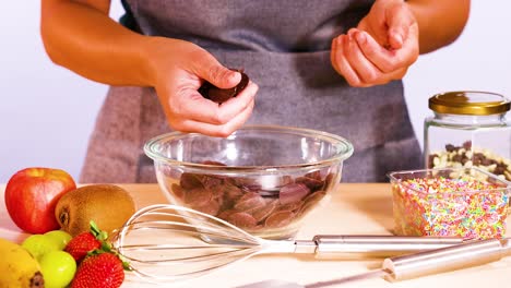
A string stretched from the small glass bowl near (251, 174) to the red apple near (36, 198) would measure 19.9cm.
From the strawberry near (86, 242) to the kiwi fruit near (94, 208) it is 8.3cm.
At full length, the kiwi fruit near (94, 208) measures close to 6.9cm.
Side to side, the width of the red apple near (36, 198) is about 6.0cm.
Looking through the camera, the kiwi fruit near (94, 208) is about 119.2cm away.
